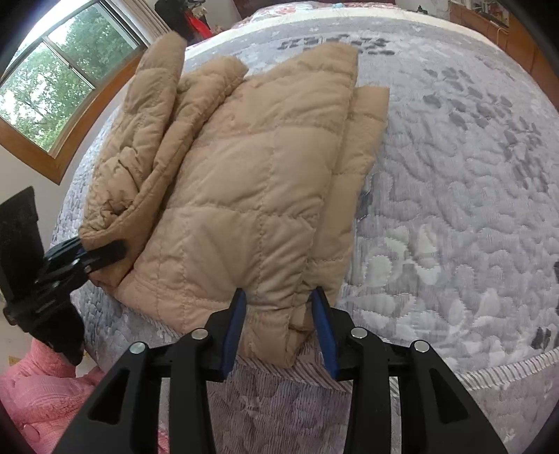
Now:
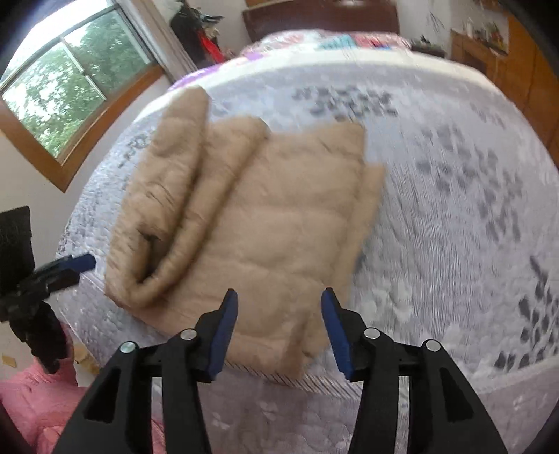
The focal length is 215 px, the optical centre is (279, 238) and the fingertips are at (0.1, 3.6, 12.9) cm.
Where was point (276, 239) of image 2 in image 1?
[243, 170]
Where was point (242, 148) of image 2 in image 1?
[212, 84]
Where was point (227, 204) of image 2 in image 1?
[193, 146]
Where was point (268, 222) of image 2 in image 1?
[234, 152]
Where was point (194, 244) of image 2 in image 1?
[152, 197]
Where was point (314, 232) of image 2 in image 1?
[292, 153]
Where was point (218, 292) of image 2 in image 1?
[176, 250]
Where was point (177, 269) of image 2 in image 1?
[134, 227]
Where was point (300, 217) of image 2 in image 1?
[274, 138]
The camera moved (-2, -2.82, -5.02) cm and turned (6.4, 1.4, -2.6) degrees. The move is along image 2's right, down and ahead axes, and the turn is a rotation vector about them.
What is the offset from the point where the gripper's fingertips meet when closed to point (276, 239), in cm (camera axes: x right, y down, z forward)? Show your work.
Match in image 1: (243, 170)
Lens distortion: small
Without the rotation = (243, 170) rotated by (-6.4, -1.4, 2.6) degrees = (241, 194)
Disparity in y = 194 - 239 = -45 px
Pixels from centre = 194 - 238 = -44 px
Depth = (focal length * move down - pixels from centre * move ahead) / disparity = (215 * (-2.82) - (-44) * (-5.02)) / (-45) = (-606.3 - 220.88) / (-45) = -827.18 / (-45) = 18.4 cm
Right of the camera = (x - centre x) * depth / focal length = (276 - 279) * 18.4 / 215 = -0.3 cm
Down from the camera = (y - centre y) * depth / focal length = (239 - 238) * 18.4 / 215 = 0.1 cm
From the fingertips = (right, down, depth) - fingertips = (-0.3, 0.1, 18.4) - (0.1, 3.6, 12.9) = (-0.4, -3.5, 5.5) cm
If I closed now, would that point be between the fingertips? no
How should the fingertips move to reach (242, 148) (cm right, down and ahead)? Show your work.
Match in image 1: (212, 84)
Lens distortion: too large to triangulate
Estimated depth ~ 21.7 cm
Right of the camera ~ -4.0 cm
Down from the camera ~ -9.7 cm
From the fingertips = (right, down, depth) - fingertips = (-4.0, -9.7, 21.7) - (0.1, 3.6, 12.9) = (-4.1, -13.3, 8.8) cm
If I closed now, would that point be between the fingertips? no
